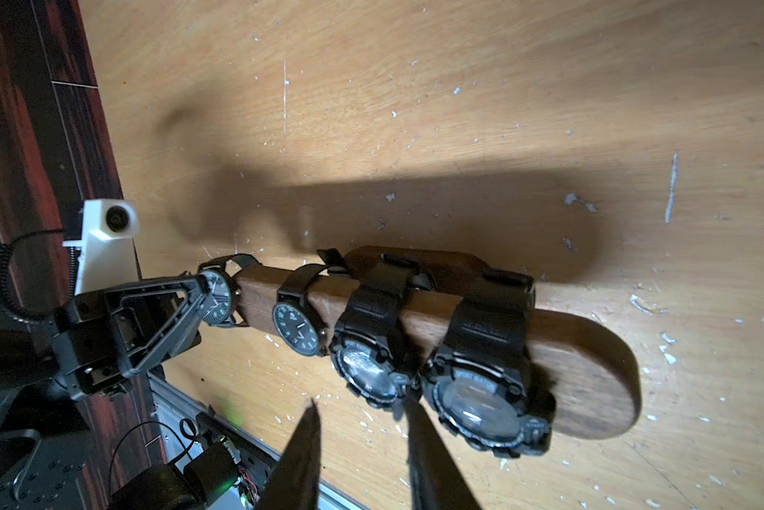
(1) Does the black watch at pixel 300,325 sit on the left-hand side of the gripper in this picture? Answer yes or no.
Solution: yes
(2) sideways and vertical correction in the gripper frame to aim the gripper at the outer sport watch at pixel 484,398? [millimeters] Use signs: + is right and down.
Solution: [+51, +22]
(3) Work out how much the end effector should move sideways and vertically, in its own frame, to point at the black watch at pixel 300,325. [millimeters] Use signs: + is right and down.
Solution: [-36, +45]
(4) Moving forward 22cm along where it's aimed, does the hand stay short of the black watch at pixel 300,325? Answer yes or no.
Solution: no
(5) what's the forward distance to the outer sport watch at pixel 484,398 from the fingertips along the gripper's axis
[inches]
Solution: 1.0
